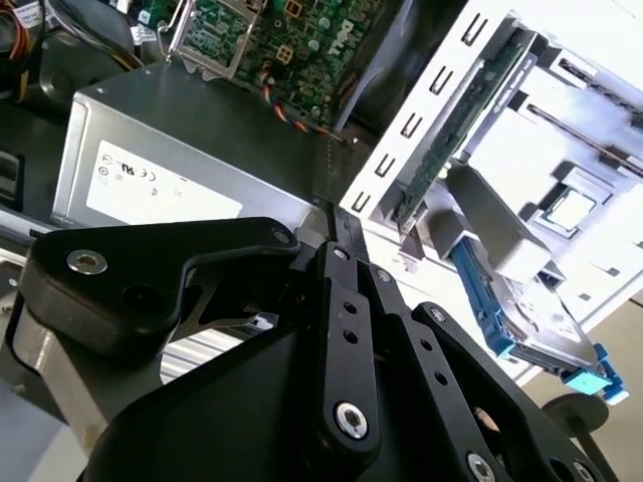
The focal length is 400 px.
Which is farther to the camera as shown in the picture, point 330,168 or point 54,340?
point 330,168

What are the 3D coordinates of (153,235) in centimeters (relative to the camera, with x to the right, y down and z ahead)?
(-3.7, -0.1, 8.7)

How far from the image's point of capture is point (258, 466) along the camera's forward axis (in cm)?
5.6

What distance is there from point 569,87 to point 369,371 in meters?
0.35

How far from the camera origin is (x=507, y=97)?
0.858 ft

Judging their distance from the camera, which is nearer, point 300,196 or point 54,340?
point 54,340

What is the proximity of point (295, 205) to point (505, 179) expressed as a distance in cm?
24.1

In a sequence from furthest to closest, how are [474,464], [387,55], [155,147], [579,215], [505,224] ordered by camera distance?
[579,215] > [505,224] > [155,147] > [387,55] > [474,464]

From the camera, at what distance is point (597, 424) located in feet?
6.16

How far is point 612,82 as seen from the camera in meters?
0.32

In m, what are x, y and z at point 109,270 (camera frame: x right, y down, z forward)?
(-0.038, 0.006, 0.072)

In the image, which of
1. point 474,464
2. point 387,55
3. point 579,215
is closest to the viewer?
point 474,464

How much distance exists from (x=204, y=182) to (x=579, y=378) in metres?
0.29

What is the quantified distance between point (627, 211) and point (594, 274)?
79 millimetres

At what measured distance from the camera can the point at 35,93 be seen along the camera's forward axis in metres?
0.33

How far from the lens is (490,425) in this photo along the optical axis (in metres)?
0.09

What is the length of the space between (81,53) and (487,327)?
1.247 feet

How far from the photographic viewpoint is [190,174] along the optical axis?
211 mm

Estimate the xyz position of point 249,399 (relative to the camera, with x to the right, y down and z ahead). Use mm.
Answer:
(-12, 26, 66)

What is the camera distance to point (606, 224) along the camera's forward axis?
39.8 cm

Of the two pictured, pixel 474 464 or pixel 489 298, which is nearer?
pixel 474 464

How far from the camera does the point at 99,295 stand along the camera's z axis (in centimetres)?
6.6

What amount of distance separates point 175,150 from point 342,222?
108 millimetres
